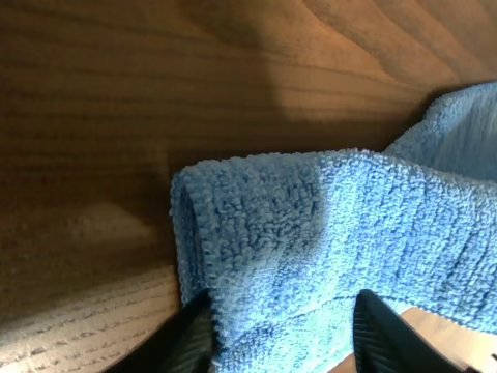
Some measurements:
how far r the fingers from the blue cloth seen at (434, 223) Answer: 73 mm.
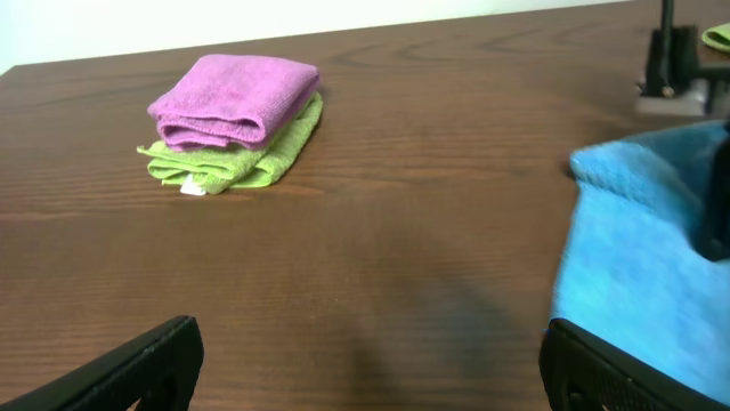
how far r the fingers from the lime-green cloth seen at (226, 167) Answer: 250 mm.
